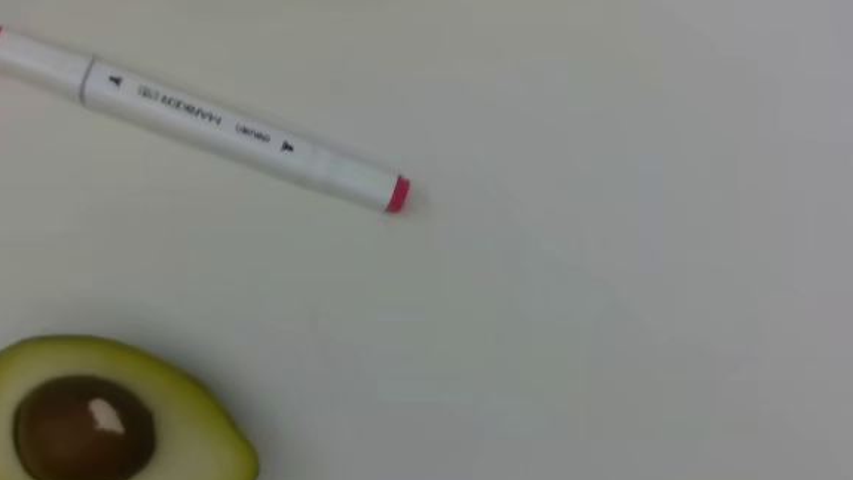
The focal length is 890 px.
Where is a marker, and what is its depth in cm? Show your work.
Position in the image: (192, 118)
Edges: (185, 141), (201, 99)
Size in the image = √((201 − 185)² + (141 − 99)²) = 45 px
Real size ≈ 1.7 cm
Depth = focal length × real size ÷ size in the image = 890 × 1.7 ÷ 45 = 33.6 cm
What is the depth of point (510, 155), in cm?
36.2
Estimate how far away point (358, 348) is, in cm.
32.9
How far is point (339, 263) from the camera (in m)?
0.34
